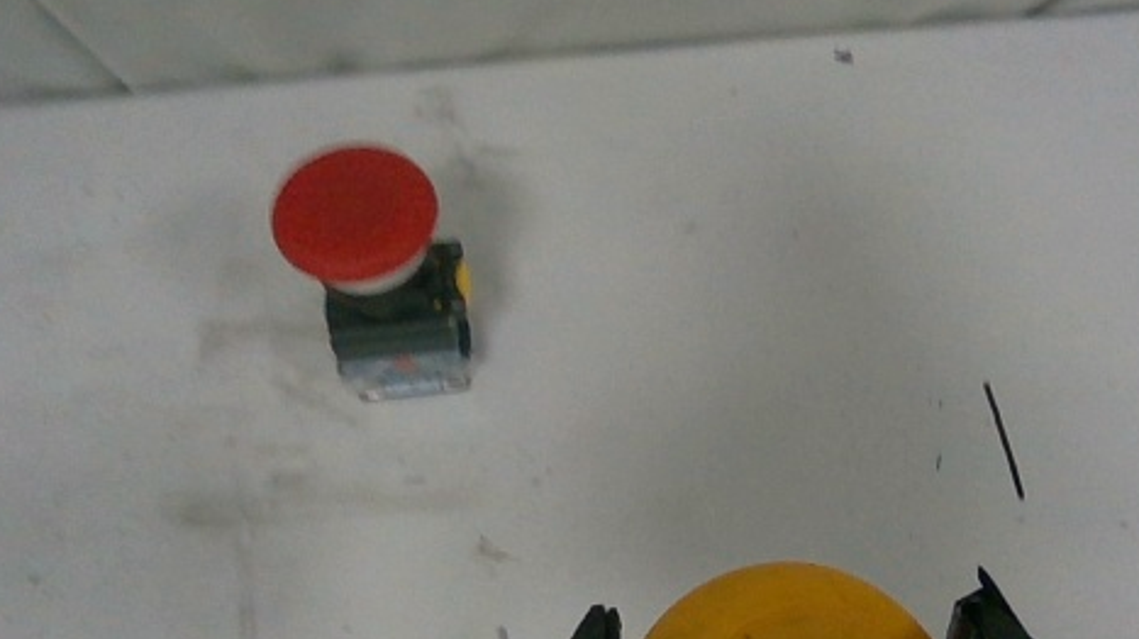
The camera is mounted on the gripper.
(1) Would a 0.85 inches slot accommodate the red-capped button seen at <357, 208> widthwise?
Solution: nope
